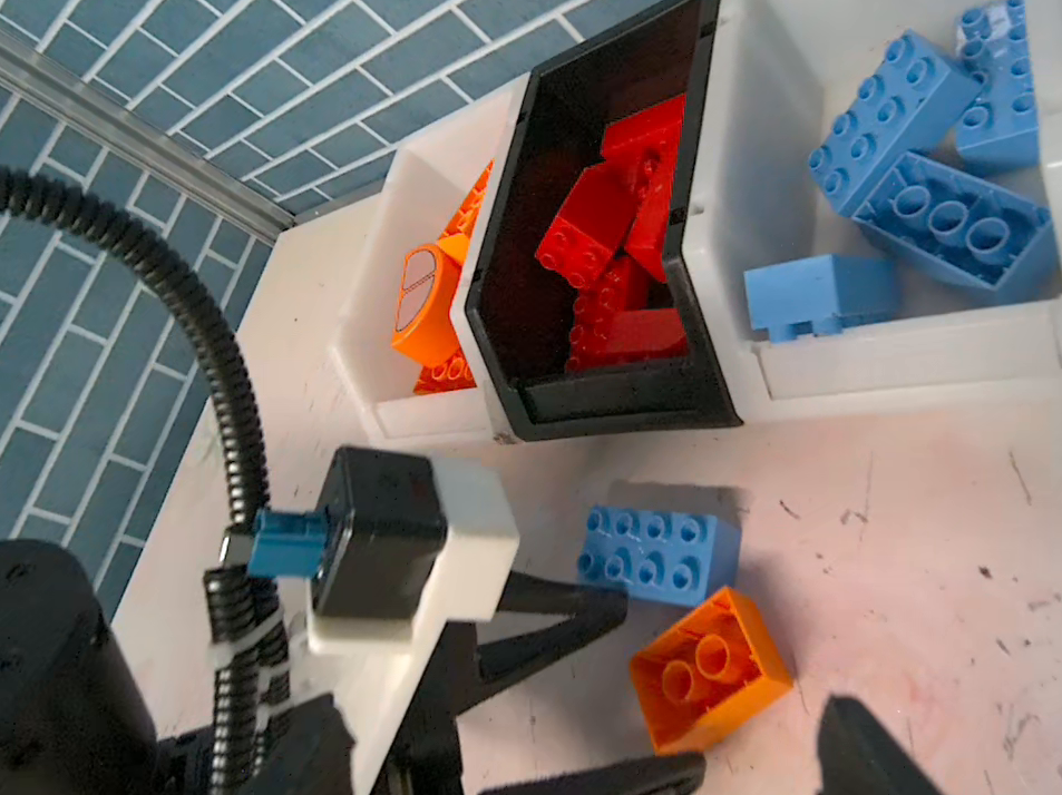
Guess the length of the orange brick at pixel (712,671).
5.3 centimeters

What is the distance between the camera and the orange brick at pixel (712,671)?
26.0 centimeters

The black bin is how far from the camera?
37.8 centimeters

